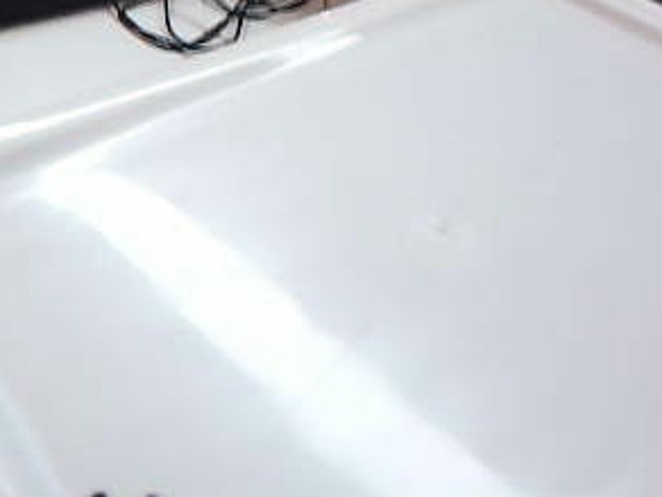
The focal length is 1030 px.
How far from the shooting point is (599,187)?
0.188m

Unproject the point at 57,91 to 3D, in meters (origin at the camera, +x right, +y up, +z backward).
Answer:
(-0.172, 0.098, -0.630)

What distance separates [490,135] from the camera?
0.196m

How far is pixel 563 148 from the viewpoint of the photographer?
0.194m

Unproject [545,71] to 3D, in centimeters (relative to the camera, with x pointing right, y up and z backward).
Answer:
(4.3, 3.6, -21.1)

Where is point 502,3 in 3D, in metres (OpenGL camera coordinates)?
(0.038, 0.054, -0.229)

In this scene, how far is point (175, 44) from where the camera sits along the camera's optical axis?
0.676 meters

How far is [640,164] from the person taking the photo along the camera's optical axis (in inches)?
7.58

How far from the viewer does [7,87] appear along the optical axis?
632 millimetres

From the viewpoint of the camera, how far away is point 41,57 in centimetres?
66.1

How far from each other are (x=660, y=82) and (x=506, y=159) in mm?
42

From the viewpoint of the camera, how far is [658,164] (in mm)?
193

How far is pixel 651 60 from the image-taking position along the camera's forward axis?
8.52 inches
